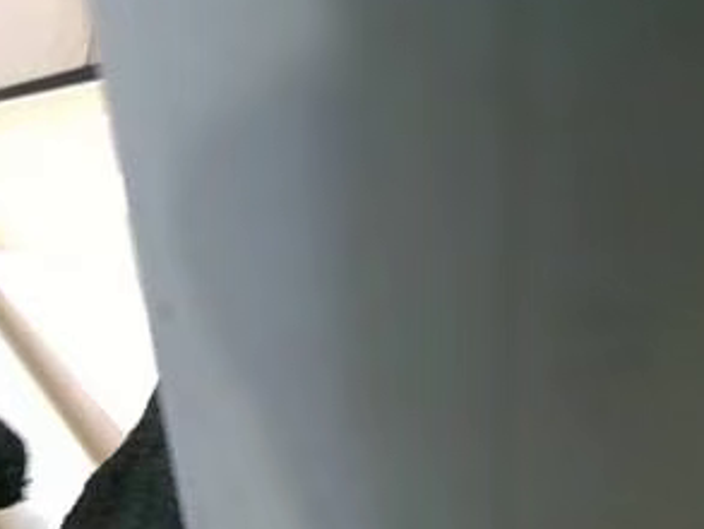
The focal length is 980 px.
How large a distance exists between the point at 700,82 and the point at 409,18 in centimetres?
1.3

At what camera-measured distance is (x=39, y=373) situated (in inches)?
10.55

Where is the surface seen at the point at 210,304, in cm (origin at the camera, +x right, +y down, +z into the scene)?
(-0.8, 0.2, 5.5)

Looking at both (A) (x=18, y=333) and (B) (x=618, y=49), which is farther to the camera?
(A) (x=18, y=333)

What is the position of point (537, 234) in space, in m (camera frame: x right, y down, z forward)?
(0.009, -0.001, 0.045)

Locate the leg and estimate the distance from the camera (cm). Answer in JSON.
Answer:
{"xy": [580, 241], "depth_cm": 4.4}

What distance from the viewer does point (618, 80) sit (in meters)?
0.040

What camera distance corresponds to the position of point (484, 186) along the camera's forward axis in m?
0.044

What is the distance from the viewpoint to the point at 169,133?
5.1cm

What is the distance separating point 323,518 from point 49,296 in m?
0.265

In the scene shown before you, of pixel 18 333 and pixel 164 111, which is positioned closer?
pixel 164 111

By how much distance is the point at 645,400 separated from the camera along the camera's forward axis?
0.048 meters

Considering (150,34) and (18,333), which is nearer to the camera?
(150,34)

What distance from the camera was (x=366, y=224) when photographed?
1.82 inches

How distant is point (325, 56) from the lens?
0.043 metres

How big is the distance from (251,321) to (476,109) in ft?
0.059

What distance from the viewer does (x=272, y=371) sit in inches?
2.12
